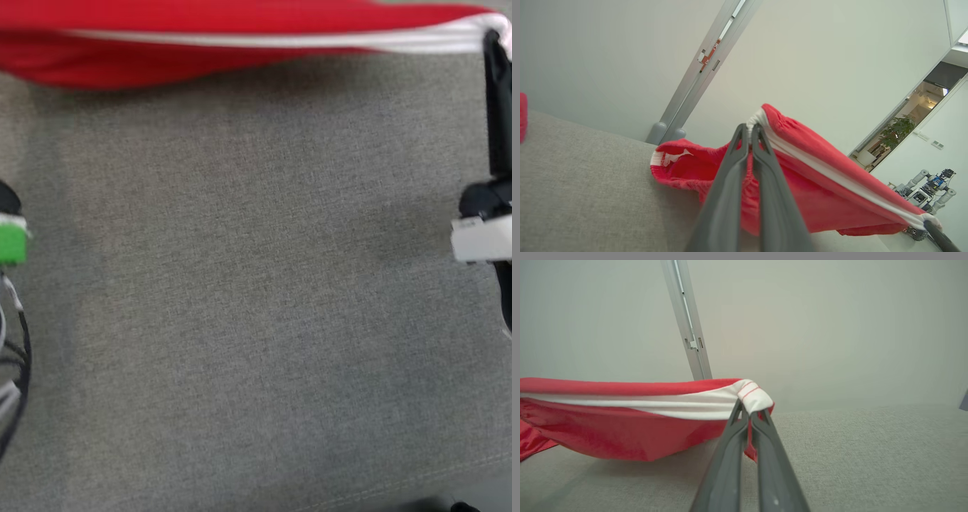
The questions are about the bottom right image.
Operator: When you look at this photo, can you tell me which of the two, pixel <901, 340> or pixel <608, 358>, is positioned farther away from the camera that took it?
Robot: Pixel <608, 358>
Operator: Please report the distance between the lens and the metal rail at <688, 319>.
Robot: 57.8 centimetres
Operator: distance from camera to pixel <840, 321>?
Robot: 52.9 centimetres
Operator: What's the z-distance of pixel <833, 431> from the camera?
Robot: 28.7 centimetres
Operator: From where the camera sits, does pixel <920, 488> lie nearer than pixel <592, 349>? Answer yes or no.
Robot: Yes
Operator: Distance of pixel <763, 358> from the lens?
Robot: 60.2 centimetres
